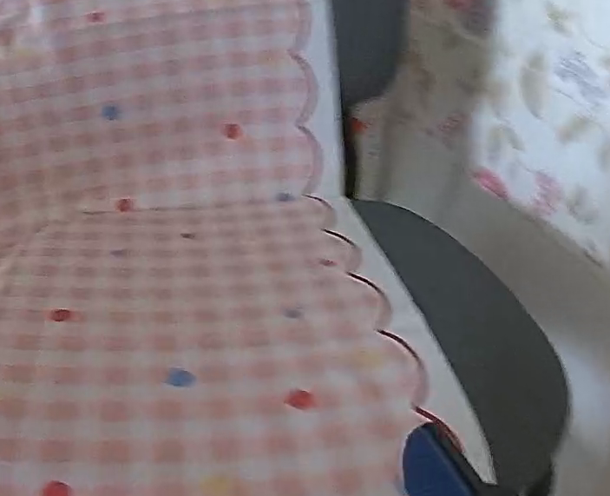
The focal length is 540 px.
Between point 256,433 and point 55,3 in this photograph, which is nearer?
point 256,433

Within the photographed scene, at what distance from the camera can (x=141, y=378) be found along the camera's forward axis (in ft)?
1.008

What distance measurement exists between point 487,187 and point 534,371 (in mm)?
418

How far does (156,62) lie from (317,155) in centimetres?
18.1

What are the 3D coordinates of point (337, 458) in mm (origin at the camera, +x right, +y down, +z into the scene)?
(21, 112, 275)

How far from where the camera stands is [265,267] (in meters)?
0.428

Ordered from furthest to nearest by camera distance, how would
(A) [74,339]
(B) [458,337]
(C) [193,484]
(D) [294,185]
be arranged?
(D) [294,185]
(B) [458,337]
(A) [74,339]
(C) [193,484]

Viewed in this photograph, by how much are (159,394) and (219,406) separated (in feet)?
0.121

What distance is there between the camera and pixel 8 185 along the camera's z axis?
0.469 m

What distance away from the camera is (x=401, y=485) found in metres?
0.265

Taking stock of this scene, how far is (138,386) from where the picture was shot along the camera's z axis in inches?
11.85

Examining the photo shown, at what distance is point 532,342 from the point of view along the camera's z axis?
1.185ft

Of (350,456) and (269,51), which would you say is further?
(269,51)

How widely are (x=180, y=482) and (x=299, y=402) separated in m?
0.087

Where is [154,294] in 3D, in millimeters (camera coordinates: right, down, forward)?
(-110, 34, 382)

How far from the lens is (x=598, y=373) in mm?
565

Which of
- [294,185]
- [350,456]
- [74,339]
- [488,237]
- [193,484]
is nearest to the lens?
[193,484]

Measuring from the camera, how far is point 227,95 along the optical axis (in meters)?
0.495

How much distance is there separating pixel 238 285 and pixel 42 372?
0.161 metres

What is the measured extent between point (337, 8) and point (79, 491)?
18.04 inches

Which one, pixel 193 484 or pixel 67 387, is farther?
pixel 67 387

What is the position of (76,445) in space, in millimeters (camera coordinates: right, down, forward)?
(-121, 107, 257)

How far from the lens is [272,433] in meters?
0.286
